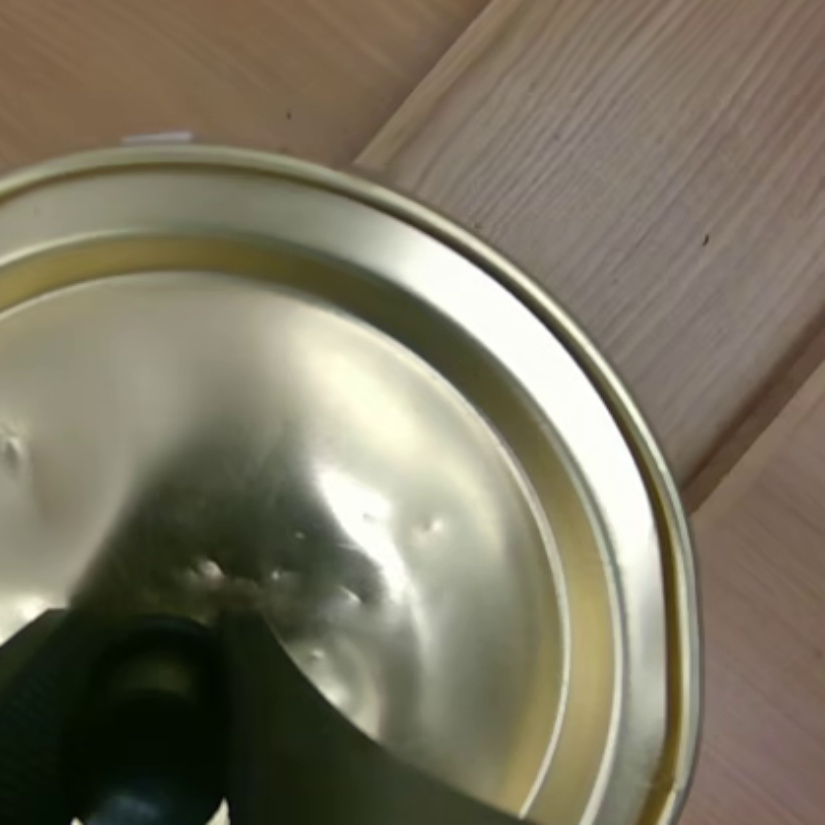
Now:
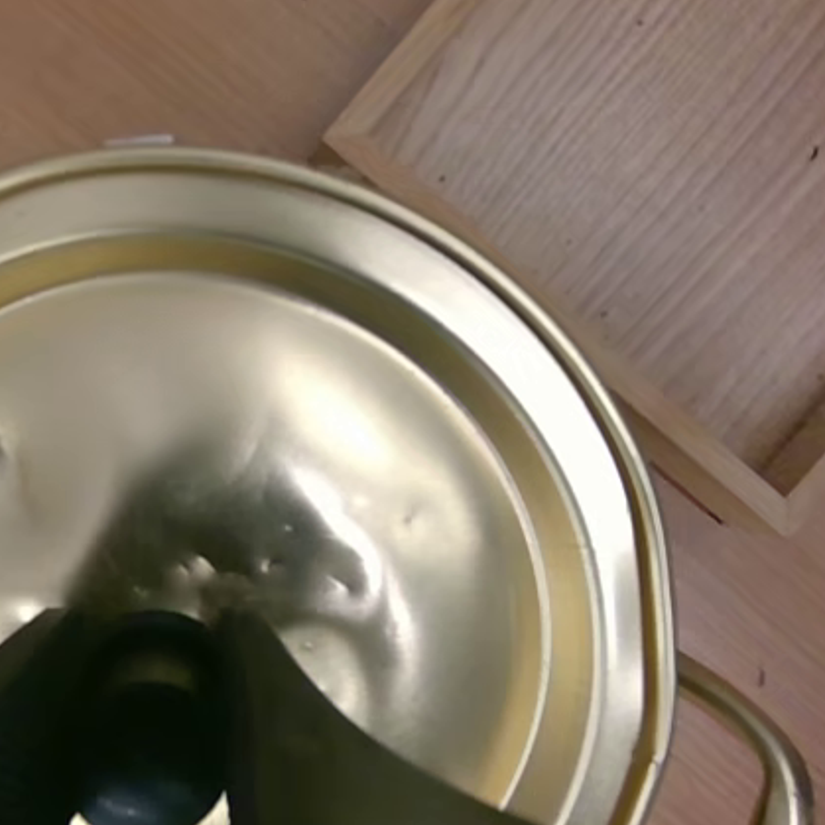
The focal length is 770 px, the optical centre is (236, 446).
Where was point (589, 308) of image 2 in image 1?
hidden
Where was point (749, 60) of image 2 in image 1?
[648, 166]
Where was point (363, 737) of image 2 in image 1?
on the gripper
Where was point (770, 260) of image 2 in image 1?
[675, 325]
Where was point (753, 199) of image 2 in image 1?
[657, 276]
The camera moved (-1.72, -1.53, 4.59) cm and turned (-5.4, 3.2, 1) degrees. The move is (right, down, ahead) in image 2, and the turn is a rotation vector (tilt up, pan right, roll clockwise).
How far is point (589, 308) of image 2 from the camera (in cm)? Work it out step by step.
Match in image 1: hidden, so can't triangulate
Depth by eye ≈ 21.0 cm
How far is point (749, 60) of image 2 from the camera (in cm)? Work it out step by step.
Match in image 1: (648, 166)
Lens distortion: small
With the camera's turn undone = (648, 166) rotated by (5.4, -3.2, -1) degrees = (604, 83)
Parallax in x = 604 - 749 = -145 px
Pixels from centre = 604 - 236 = 368 px
Depth = (focal length · move right - pixels from centre · move ahead) / parallax = (770 · (-1.72) - 368 · 4.59) / (-145) = (-1324.4 - 1689.12) / (-145) = -3013.52 / (-145) = 20.8 cm
